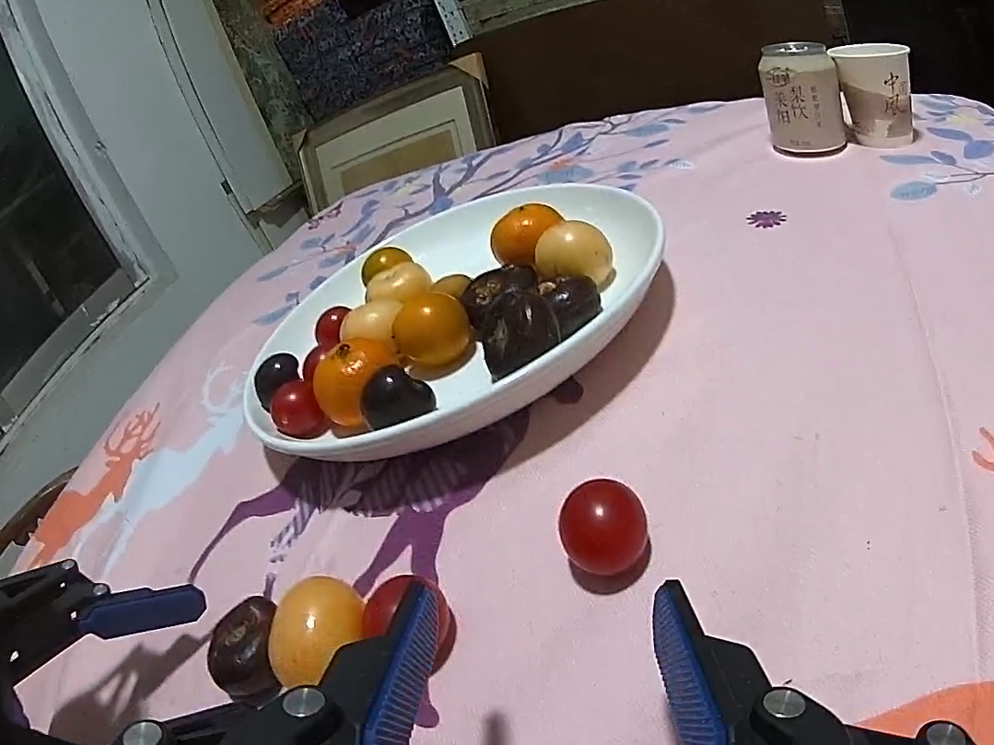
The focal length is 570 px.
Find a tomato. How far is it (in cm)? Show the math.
Location: (603, 530)
Opposite edges: (602, 479), (602, 576)
Size in the image = 576 − 479 = 97 px
Physical size ≈ 3.0 cm
Depth = focal length × physical size / size in the image = 570 × 3.0 / 97 = 17.6 cm
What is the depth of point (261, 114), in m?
1.341
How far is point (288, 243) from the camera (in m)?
0.646
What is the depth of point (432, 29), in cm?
119.3
